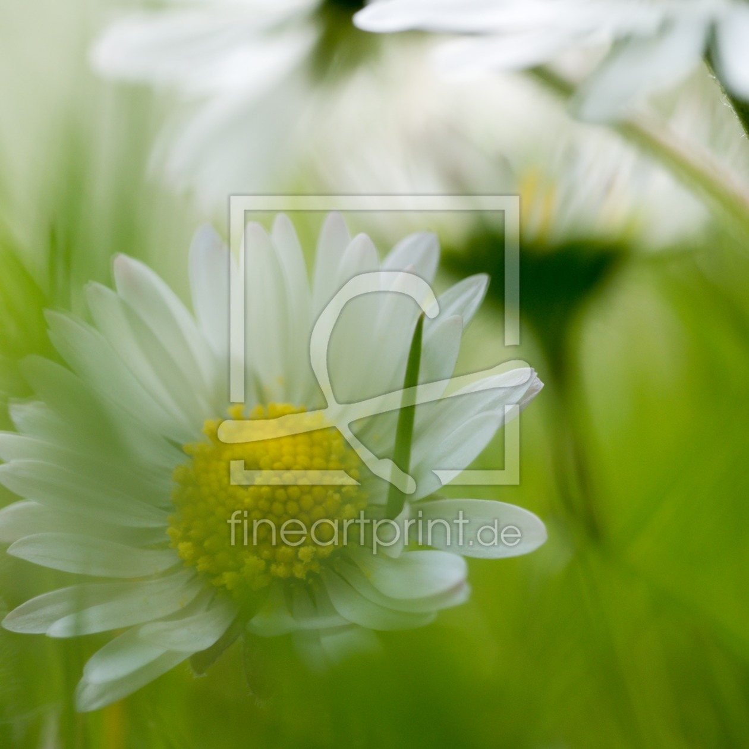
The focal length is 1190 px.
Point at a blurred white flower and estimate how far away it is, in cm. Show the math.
Pixel: (504, 154)
Edges: (318, 118), (702, 205)
Span in the image = sqrt((702 - 318)^2 + (205 - 118)^2) = 394 px
Physical span: about 2.2 cm
Distance from the camera = focal length * physical span / span in the image = 1190 * 2.2 / 394 = 6.6 cm
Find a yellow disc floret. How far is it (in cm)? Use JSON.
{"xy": [264, 501], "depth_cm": 4.8}
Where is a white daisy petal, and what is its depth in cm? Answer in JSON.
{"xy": [295, 310], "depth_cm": 5.1}
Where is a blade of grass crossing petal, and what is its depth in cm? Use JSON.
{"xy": [406, 420], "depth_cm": 4.3}
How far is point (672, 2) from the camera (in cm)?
5.1
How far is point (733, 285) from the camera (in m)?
0.065
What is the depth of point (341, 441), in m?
0.049
